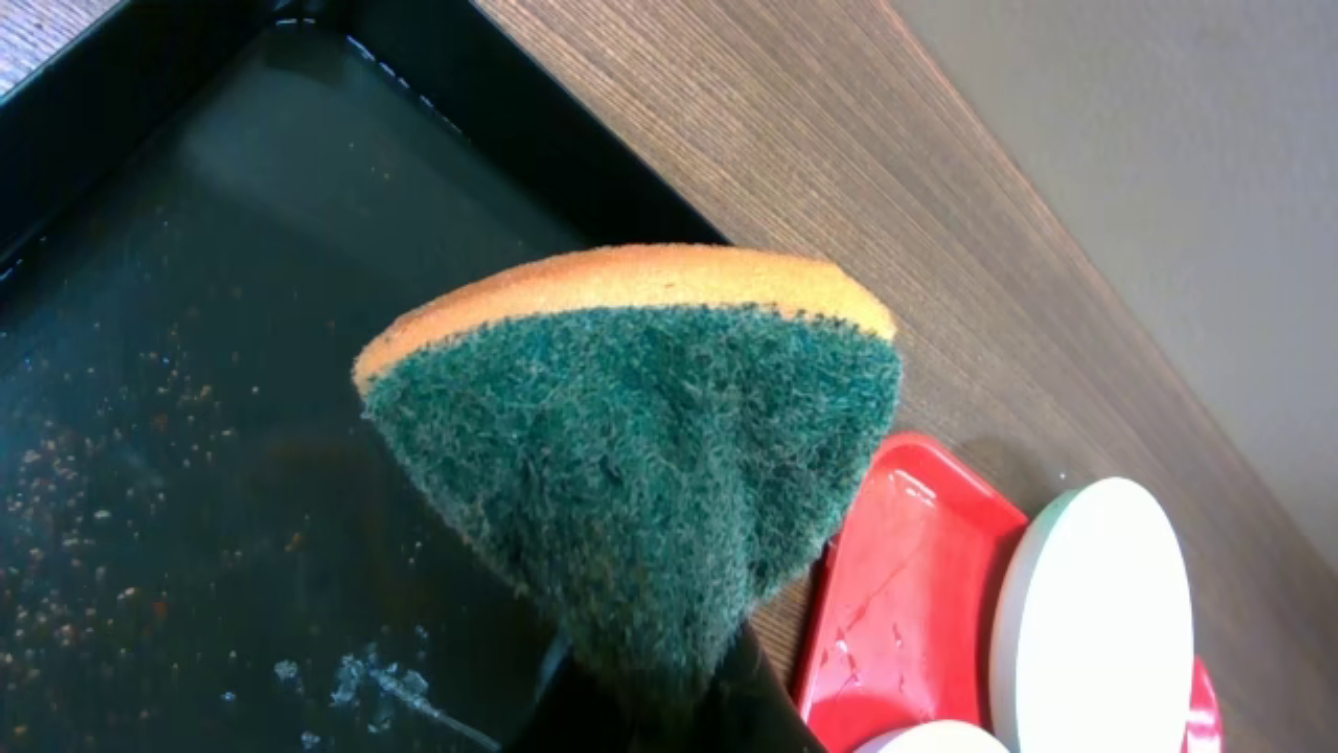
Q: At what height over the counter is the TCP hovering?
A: 114 mm
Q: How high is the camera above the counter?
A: 195 mm
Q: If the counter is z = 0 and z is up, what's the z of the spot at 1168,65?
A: 93 mm
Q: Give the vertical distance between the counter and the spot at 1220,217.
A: 78 mm
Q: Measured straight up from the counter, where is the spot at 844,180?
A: 0 mm
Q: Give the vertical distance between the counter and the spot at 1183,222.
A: 60 mm
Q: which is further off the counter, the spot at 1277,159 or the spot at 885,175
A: the spot at 1277,159
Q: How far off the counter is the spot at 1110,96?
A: 64 mm
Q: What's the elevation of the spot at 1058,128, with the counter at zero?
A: 32 mm
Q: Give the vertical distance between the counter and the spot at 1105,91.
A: 63 mm
